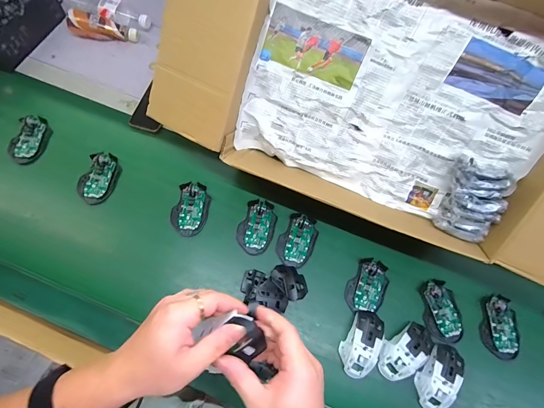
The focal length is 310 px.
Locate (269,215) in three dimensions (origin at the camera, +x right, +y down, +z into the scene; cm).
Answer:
(-0.6, 2.5, 64.6)

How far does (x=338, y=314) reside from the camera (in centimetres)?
58.9

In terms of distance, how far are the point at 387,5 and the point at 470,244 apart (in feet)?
1.39

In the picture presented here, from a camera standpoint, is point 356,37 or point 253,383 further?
point 356,37

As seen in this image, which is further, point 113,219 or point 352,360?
point 113,219

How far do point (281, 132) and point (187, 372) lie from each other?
1.425 feet

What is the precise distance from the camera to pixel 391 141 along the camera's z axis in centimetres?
56.5

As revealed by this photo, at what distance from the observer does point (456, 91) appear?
0.51 m

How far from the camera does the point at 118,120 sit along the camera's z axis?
718mm

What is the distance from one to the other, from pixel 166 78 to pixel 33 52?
0.48m

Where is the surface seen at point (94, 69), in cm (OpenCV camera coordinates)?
(-44.8, -34.1, 77.0)

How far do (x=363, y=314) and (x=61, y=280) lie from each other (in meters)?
0.59

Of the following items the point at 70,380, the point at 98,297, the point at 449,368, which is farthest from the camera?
the point at 98,297

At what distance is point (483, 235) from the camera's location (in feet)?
1.72

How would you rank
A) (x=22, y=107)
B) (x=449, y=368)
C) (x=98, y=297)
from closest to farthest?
(x=449, y=368)
(x=98, y=297)
(x=22, y=107)

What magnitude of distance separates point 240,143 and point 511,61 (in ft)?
1.54

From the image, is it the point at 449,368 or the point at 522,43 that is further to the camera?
the point at 449,368

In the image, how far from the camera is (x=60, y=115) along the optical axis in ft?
2.34

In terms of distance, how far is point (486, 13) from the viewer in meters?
0.46

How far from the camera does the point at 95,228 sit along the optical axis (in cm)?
62.7

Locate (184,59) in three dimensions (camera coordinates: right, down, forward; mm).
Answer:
(-153, -253, 532)

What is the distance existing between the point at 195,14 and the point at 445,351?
73.7cm

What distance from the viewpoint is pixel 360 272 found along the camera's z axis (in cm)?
62.0
